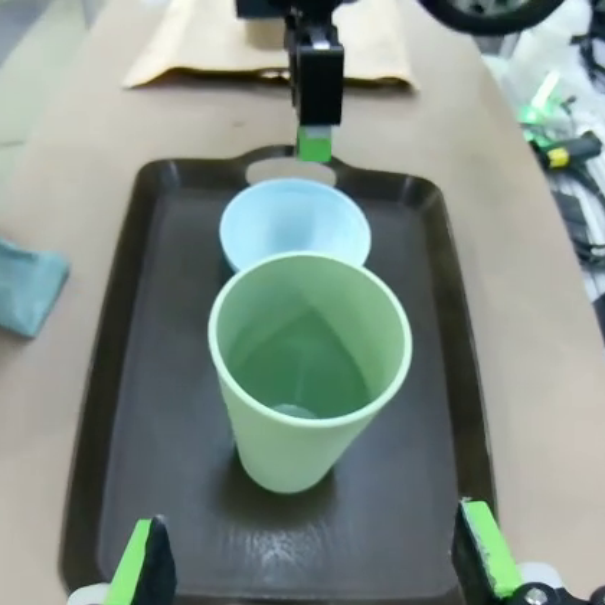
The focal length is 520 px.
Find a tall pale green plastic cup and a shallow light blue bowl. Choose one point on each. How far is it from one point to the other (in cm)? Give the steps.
Tall pale green plastic cup: at (310, 334), depth: about 29.4 cm
Shallow light blue bowl: at (288, 215), depth: about 40.1 cm
Offset across the image: about 9.8 cm
Depth offset = 40.1 - 29.4 = 10.7 cm
Distance = sqrt(offset across the image^2 + depth offset^2) = sqrt(9.8^2 + 10.7^2) = 14.5 cm
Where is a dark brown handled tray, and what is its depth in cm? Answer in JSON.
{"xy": [357, 543], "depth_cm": 33.3}
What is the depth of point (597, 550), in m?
0.335
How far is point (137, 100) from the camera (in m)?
0.555
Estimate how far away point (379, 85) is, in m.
0.596
